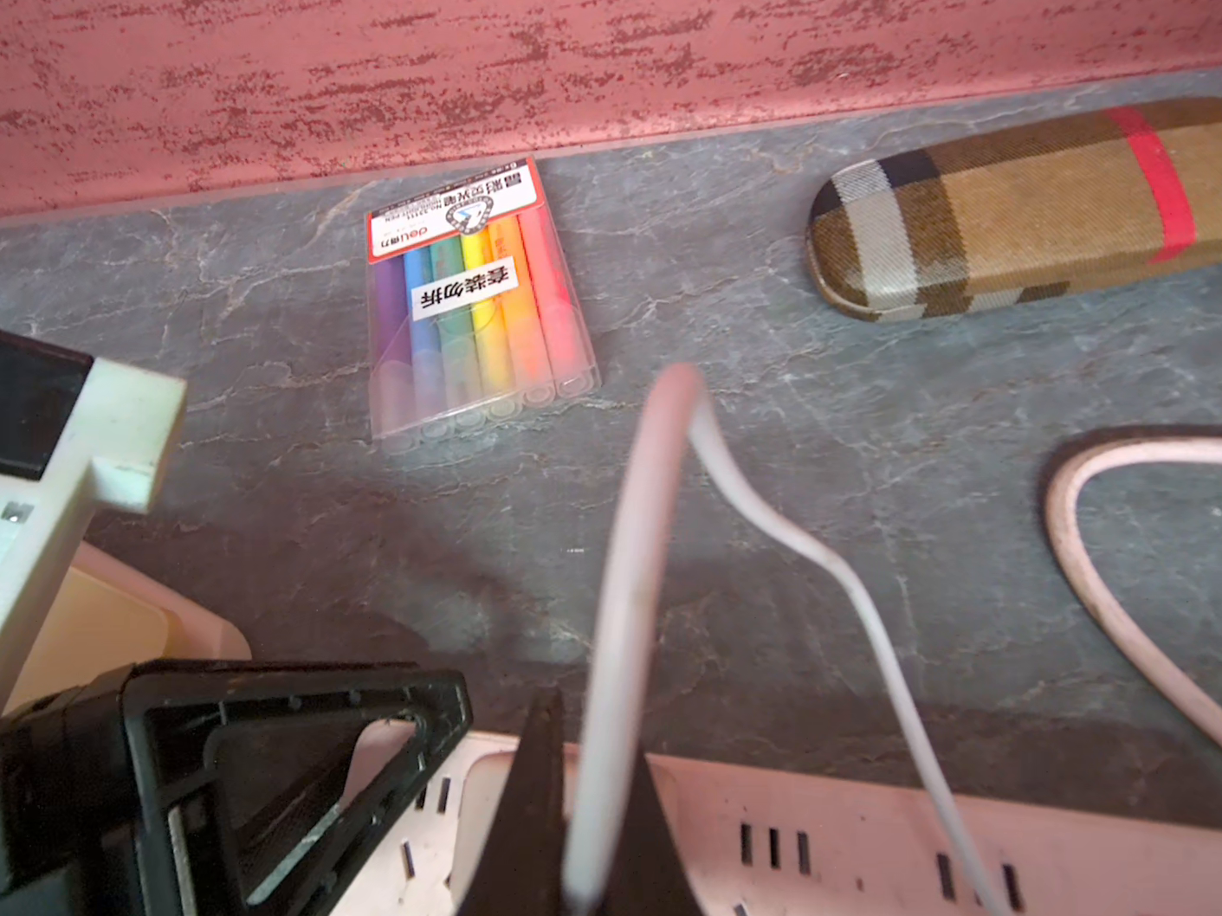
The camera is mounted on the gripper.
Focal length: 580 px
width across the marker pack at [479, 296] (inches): 3.7
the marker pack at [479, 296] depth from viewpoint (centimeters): 26.5
